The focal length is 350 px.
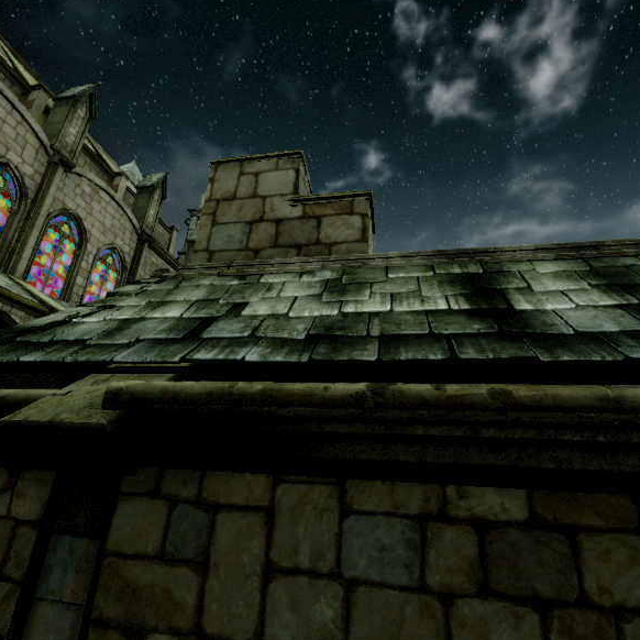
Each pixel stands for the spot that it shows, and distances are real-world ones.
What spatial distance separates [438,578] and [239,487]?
3.44ft

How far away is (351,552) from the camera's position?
165cm

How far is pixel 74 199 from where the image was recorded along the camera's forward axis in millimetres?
17869

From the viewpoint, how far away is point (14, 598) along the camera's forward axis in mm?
2014

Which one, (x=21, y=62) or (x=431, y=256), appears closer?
(x=431, y=256)

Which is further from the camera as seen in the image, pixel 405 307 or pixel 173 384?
pixel 405 307

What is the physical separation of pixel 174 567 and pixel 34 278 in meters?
34.4

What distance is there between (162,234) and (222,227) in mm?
27275

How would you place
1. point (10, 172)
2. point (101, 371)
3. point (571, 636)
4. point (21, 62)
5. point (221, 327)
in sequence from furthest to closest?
point (21, 62) → point (10, 172) → point (221, 327) → point (101, 371) → point (571, 636)

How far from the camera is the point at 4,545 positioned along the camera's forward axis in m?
2.15

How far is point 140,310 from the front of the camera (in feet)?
11.1

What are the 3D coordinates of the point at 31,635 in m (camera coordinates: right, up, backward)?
(-1.49, -1.63, -1.83)

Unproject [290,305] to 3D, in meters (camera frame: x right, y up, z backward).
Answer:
(-0.25, 0.13, -3.09)

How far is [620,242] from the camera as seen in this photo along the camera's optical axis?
3.39m

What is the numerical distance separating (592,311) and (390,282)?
1.53 metres

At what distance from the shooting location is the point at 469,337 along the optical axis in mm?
2255

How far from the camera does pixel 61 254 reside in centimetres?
2344

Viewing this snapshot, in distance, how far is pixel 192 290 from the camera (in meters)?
3.66

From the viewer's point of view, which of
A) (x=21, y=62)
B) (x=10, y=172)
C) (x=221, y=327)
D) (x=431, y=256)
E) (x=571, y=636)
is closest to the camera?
(x=571, y=636)

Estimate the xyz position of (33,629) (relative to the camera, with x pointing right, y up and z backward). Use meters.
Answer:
(-1.49, -1.61, -1.83)

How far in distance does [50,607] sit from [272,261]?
3.29 metres

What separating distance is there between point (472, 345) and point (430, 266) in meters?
1.44

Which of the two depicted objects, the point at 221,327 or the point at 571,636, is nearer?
the point at 571,636
